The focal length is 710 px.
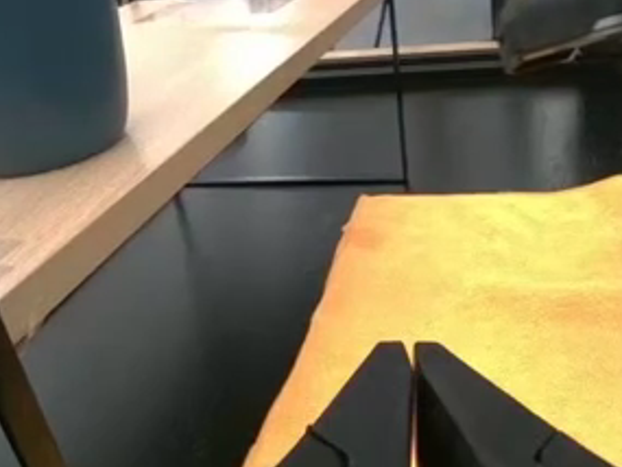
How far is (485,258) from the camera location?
0.410 meters

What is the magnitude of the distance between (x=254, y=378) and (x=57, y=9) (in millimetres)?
206

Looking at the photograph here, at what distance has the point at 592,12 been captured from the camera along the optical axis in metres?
0.244

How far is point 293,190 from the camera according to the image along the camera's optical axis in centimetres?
55.2

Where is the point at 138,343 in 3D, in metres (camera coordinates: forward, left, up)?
(0.401, 0.097, -0.062)

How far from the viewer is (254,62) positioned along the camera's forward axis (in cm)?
32.3

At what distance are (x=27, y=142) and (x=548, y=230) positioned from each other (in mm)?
311

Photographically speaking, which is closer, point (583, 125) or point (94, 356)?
point (94, 356)

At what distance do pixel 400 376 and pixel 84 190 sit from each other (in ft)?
0.474

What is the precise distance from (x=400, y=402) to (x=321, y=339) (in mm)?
284

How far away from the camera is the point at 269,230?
501 millimetres

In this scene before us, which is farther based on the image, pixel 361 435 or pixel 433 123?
pixel 433 123

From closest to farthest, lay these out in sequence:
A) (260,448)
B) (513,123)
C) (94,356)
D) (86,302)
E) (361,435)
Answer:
(361,435) < (260,448) < (94,356) < (86,302) < (513,123)

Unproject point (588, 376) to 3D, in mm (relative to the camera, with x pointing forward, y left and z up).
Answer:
(304, -123, -63)

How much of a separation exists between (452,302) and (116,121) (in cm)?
20.7

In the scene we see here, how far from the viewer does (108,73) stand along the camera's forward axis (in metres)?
0.230

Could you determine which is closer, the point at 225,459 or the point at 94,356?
the point at 225,459

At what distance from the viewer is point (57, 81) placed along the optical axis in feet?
0.708

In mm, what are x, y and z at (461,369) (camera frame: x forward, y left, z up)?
(92, -20, -18)

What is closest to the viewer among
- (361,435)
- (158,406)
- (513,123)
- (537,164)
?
(361,435)

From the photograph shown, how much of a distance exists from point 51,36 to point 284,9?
24.9cm

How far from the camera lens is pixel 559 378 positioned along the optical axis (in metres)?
0.305

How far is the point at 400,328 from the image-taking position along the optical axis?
36.1cm
